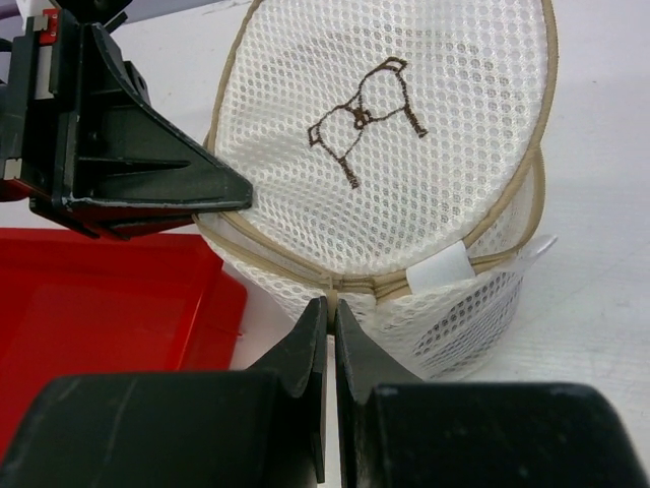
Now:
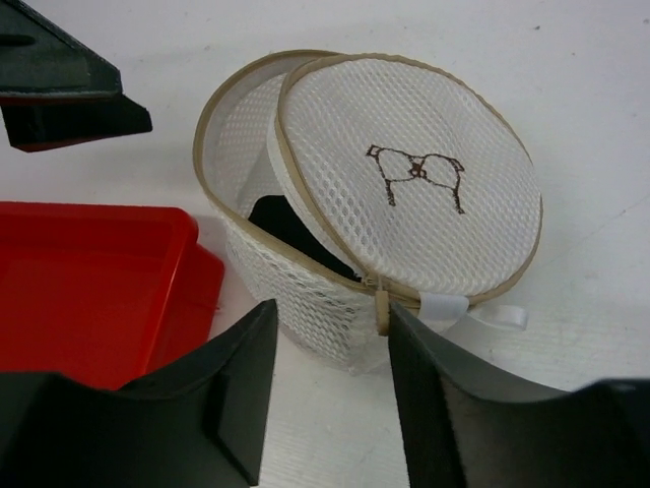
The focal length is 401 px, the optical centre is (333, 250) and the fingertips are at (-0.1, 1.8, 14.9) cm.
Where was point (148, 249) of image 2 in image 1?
[173, 275]
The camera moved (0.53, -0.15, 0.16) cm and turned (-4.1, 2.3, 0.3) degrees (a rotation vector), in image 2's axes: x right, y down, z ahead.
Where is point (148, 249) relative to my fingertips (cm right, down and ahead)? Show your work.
Same point in image 1: (173, 275)
Lens distortion: small
With the camera's turn undone = (173, 275) rotated by (4.1, -2.3, -0.3) degrees = (154, 247)
Parallax in x = 154 - 148 = 6 px, too small to triangulate
Depth ≈ 34.5 cm
Right of the camera = (x - centre x) * depth / focal length = (148 - 333) * 34.5 / 401 = -15.9 cm
Down from the camera = (y - centre y) * depth / focal length = (249 - 250) * 34.5 / 401 = -0.1 cm
From the fingertips = (right, down, depth) - fingertips = (-15.9, -0.1, 34.5) - (-0.1, 1.8, 14.9) = (-15.8, -1.9, 19.6) cm
Between the fingers? no
